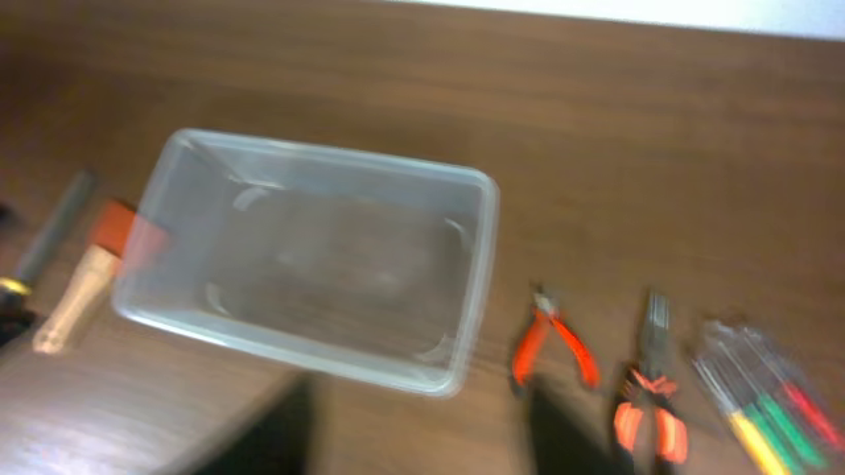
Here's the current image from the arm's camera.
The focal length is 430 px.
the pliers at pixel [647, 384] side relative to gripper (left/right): Right
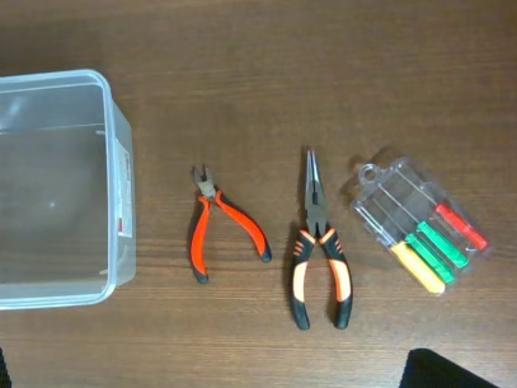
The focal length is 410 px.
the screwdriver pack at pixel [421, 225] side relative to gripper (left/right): Right
